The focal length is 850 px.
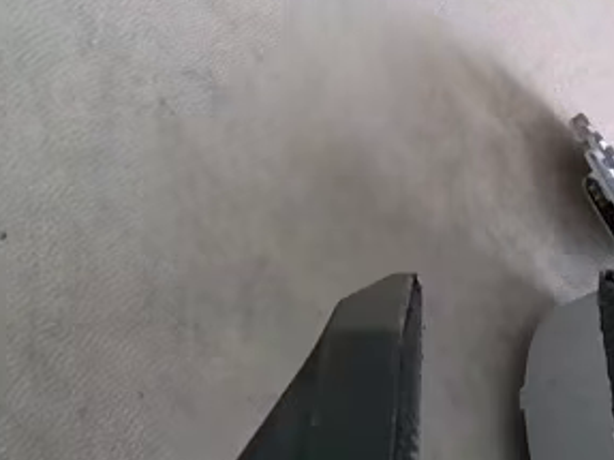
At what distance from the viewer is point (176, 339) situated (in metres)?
0.131

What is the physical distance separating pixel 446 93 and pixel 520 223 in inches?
1.61

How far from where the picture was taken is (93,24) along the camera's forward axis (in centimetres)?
14.4

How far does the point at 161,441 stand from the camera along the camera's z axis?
122mm

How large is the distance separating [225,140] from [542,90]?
6.09 inches

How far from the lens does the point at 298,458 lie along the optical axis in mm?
68

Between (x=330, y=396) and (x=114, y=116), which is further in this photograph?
(x=114, y=116)

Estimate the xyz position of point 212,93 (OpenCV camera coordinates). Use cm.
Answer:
(-1.7, -2.5, 15.8)

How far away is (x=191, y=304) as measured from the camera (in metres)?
0.135

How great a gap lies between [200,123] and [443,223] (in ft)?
0.231

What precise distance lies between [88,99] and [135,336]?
0.039m

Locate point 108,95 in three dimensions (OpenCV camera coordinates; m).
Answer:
(-0.032, -0.022, 0.140)

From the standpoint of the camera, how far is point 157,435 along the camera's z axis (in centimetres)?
12.2

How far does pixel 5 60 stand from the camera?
0.128 metres

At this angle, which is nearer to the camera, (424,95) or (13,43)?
(13,43)

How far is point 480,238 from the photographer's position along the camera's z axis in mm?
206

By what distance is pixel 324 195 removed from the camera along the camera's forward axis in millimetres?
169

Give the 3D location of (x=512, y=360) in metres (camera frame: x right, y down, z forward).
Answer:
(0.048, 0.031, 0.193)

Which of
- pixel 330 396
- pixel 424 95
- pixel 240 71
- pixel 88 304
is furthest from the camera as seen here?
pixel 424 95

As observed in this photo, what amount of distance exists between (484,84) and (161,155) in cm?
13.1

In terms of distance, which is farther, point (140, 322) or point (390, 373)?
point (140, 322)

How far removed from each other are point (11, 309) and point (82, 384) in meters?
0.014

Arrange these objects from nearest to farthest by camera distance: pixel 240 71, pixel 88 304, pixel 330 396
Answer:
pixel 330 396 → pixel 88 304 → pixel 240 71
